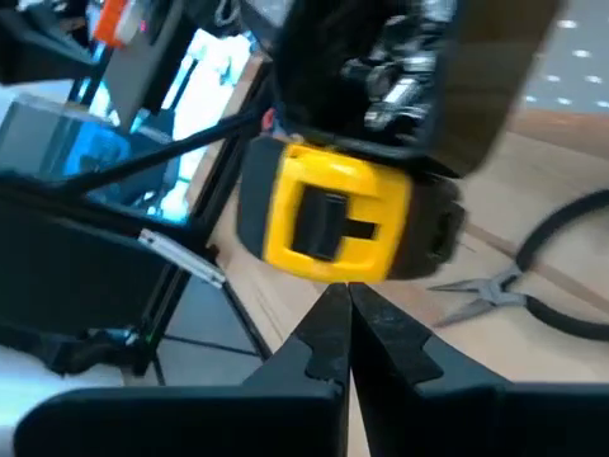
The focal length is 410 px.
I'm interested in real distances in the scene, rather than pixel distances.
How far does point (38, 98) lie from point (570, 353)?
2521 mm

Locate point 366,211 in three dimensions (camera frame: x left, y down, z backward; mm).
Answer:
(-22, -6, -145)

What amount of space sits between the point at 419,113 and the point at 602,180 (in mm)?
188

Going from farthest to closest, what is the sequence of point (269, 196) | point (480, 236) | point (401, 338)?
point (480, 236)
point (269, 196)
point (401, 338)

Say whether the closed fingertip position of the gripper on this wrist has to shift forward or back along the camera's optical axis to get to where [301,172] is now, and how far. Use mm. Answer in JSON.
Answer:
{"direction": "forward", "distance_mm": 34}

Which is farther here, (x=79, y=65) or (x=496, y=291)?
(x=79, y=65)

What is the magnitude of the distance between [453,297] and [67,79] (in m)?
0.368

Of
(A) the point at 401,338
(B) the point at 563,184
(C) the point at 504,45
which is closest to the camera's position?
(A) the point at 401,338

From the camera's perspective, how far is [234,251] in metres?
0.618

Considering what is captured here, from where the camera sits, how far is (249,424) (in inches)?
1.38

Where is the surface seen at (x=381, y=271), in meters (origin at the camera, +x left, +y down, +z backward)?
(-0.029, 0.016, -0.153)

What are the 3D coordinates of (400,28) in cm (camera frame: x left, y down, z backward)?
(-4.3, -9.0, -18.4)

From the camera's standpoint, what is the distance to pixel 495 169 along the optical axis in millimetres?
324

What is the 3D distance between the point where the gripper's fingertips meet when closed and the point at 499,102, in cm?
8.5

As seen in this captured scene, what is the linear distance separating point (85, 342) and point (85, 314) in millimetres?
46

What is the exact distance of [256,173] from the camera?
0.545 feet

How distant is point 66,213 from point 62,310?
0.621 feet

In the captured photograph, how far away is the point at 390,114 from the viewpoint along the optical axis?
16.6cm

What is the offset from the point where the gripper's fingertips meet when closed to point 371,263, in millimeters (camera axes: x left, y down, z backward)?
(-12, -6, -42)

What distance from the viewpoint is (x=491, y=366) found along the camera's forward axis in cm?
28.5

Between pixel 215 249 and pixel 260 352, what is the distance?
221mm

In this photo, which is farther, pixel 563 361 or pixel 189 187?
pixel 189 187

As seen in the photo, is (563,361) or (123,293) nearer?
(563,361)

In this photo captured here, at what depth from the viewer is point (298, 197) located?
0.479 feet

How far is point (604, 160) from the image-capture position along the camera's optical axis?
265 mm

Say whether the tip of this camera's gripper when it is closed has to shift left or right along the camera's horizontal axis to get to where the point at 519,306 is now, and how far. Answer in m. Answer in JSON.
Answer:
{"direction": "right", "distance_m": 0.137}

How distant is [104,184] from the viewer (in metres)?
0.582
